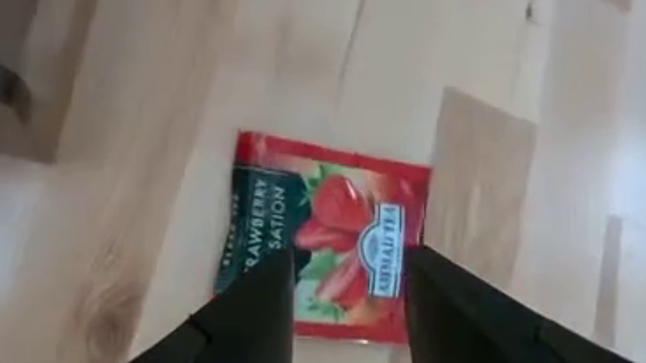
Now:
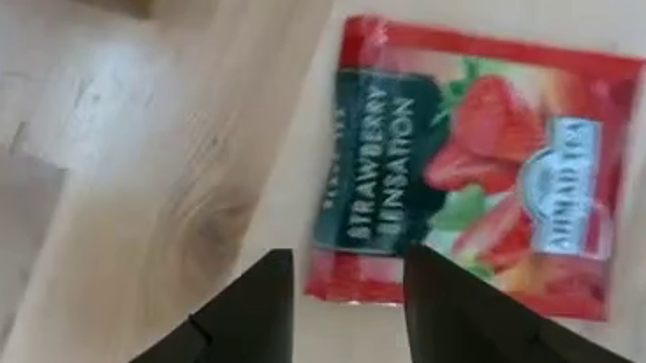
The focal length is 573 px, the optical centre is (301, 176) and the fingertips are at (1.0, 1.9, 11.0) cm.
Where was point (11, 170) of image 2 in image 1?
out of view
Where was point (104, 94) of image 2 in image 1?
[19, 222]
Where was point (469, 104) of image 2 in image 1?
[322, 193]
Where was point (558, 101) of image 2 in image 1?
[379, 192]
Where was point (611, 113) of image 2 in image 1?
[412, 201]
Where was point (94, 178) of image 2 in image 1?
[10, 290]
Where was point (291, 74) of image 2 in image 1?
[163, 200]
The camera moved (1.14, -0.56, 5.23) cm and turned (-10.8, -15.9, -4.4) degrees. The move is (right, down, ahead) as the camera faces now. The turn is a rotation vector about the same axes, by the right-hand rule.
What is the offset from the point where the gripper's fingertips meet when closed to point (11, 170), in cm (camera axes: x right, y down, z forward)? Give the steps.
Match in image 1: out of view, so can't triangulate
Depth by eye ~ 13.0 cm
Right of the camera = (x - centre x) * depth / focal length = (11 - 301) * 13.0 / 573 = -6.6 cm
Down from the camera = (y - centre y) * depth / focal length = (170 - 176) * 13.0 / 573 = -0.1 cm
Offset = (right, down, depth) - fingertips = (-6.6, -0.1, 13.0) - (1.0, 1.9, 11.0) = (-7.6, -2.0, 2.0) cm
Would closing now pinch that exact spot? no
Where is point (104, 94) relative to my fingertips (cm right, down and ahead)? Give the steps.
Match in image 1: (19, 222)
Lens distortion: small
Corrected for the turn = (19, 222) rotated by (10.8, 15.9, 4.4) degrees = (198, 100)
Disparity in x = 198 - 104 = 94 px
Pixels from centre = 198 - 301 = -103 px
Depth = (focal length * move right - pixels from centre * move ahead) / disparity = (573 * 1.14 - (-103) * 5.23) / 94 = (653.22 - (-538.69)) / 94 = 1191.91 / 94 = 12.7 cm
Right of the camera = (x - centre x) * depth / focal length = (104 - 301) * 12.7 / 573 = -4.4 cm
Down from the camera = (y - centre y) * depth / focal length = (94 - 176) * 12.7 / 573 = -1.8 cm
Offset = (right, down, depth) - fingertips = (-4.4, -1.8, 12.7) - (1.0, 1.9, 11.0) = (-5.4, -3.7, 1.7) cm
Would closing now pinch that exact spot? no
